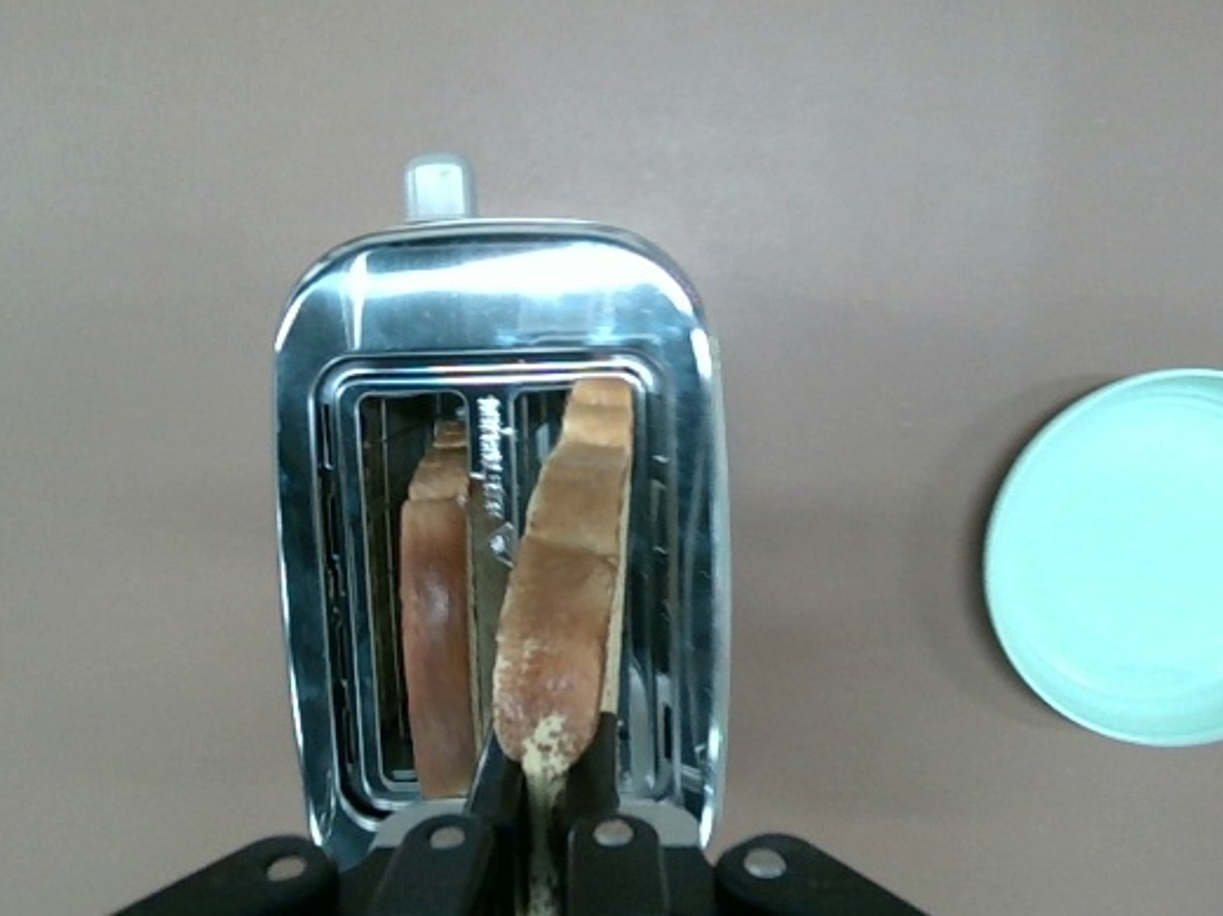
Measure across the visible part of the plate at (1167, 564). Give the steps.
Real size ≈ 19.9 cm
Edges: (1167, 372), (1167, 743)
Size in pixels = 743 − 372 = 371 px
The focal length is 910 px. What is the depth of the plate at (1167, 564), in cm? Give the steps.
Distance = focal length × real size / size in pixels = 910 × 19.9 / 371 = 48.8 cm
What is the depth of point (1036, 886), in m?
0.512
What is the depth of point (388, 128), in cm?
47.0
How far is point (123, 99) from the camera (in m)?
0.470
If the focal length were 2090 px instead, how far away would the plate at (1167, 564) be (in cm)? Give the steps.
Distance = focal length × real size / size in pixels = 2090 × 19.9 / 371 = 112.1 cm
